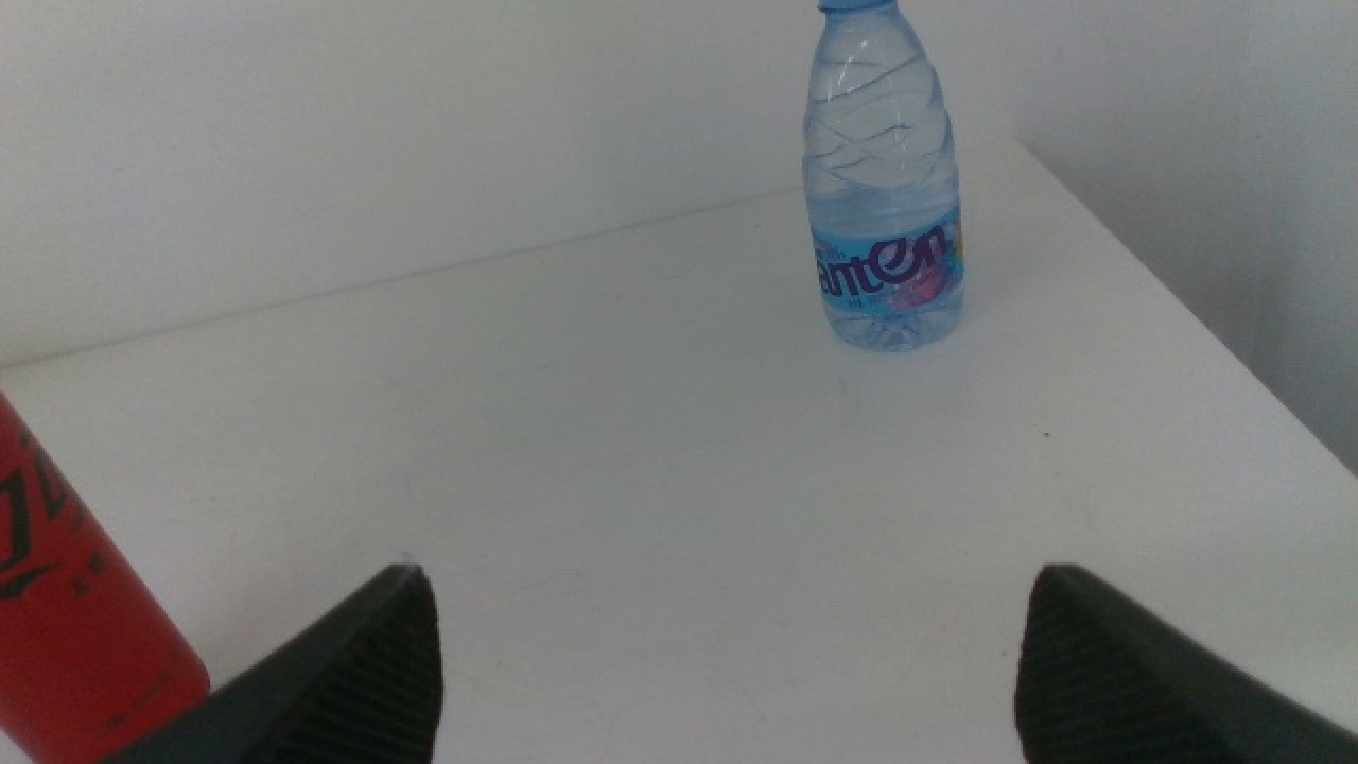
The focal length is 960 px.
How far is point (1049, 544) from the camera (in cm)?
32.2
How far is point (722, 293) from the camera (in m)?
0.523
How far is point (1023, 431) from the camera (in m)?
0.373
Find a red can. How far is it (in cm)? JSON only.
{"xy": [100, 667], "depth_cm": 29.0}
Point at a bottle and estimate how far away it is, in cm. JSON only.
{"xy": [879, 162], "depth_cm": 39.2}
